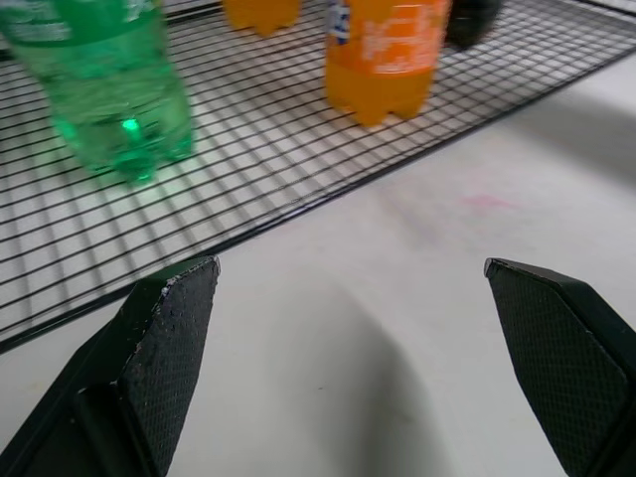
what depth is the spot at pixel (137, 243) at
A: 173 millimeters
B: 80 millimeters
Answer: A
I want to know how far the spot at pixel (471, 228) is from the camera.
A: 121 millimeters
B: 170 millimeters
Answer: B
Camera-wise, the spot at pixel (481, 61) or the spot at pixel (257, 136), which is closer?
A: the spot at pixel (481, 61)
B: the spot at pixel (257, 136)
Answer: B
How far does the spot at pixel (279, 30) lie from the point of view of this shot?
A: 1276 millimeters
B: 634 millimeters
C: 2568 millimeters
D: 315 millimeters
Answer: D
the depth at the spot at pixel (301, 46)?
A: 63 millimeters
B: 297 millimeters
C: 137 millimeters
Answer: B
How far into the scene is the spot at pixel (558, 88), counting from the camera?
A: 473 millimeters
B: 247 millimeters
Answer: B
